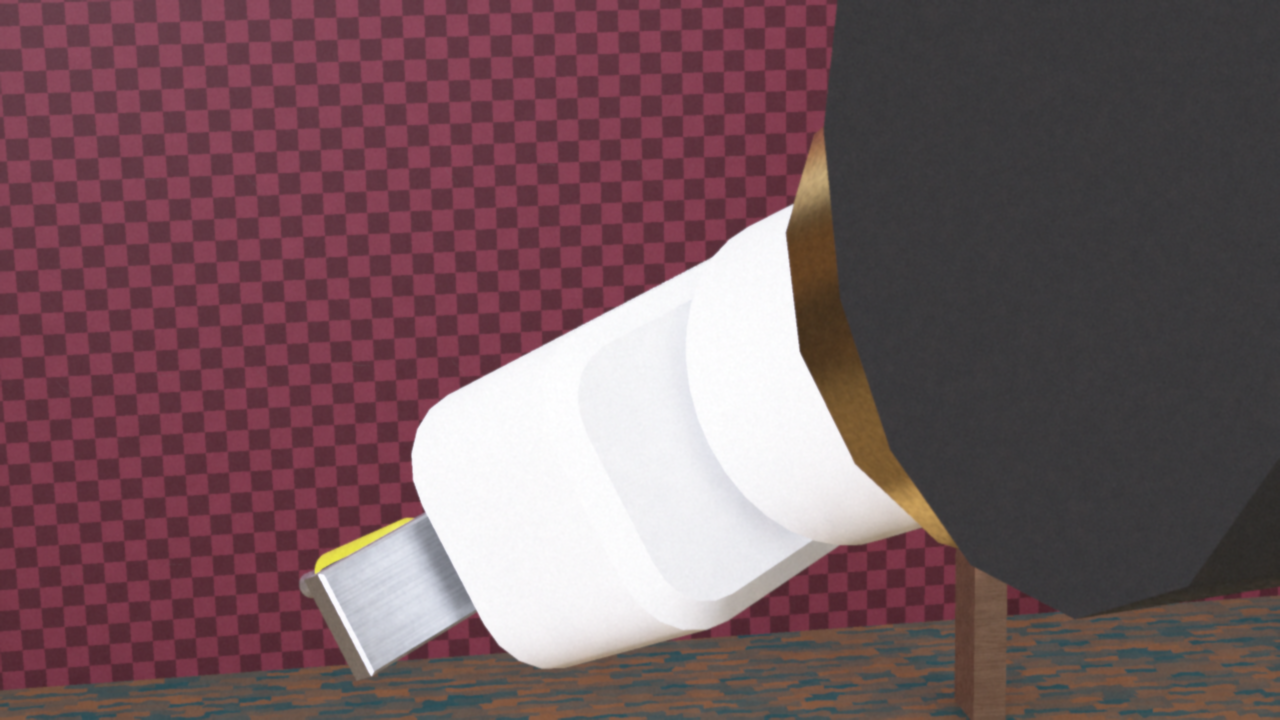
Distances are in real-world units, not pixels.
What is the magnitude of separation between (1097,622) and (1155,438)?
3936 millimetres

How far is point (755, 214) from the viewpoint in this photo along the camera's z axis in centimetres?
385.4

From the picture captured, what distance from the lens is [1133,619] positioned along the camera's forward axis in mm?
4047

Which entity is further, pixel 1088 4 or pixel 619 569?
pixel 619 569

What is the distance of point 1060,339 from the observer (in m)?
0.224

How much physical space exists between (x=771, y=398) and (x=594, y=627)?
0.047 m

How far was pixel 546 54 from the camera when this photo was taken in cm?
373.8

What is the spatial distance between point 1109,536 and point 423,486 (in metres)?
0.143

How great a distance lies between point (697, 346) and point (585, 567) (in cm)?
3.6

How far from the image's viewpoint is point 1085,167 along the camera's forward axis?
21.7 centimetres

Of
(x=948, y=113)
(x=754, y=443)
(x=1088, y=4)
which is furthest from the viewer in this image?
(x=754, y=443)

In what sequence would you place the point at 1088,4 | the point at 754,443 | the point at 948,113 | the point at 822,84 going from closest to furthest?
the point at 1088,4
the point at 948,113
the point at 754,443
the point at 822,84

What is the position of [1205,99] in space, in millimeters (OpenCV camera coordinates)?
(52, -24, 198)

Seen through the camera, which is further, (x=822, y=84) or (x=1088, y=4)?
(x=822, y=84)

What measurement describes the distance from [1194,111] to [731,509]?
0.132 m

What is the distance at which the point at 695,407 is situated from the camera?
316mm

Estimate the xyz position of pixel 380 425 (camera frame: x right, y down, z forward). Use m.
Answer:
(-0.456, 0.115, 3.812)

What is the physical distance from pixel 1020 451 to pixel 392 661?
13.3cm

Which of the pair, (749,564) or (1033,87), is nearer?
(1033,87)

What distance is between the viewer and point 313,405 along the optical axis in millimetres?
3785

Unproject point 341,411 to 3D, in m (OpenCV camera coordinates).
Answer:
(-0.522, 0.090, 3.796)

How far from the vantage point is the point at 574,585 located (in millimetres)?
318

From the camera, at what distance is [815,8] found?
380.2cm
